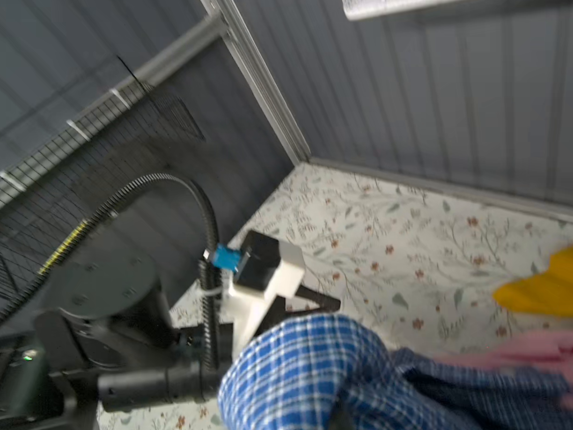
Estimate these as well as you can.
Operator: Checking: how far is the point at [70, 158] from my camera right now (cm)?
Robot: 61 centimetres
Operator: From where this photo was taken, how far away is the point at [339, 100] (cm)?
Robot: 67 centimetres
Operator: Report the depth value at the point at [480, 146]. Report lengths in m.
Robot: 0.50 metres
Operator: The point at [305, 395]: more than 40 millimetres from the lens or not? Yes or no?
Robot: yes
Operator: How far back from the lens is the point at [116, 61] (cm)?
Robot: 63 centimetres
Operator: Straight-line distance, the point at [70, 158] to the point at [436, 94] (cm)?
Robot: 64 centimetres
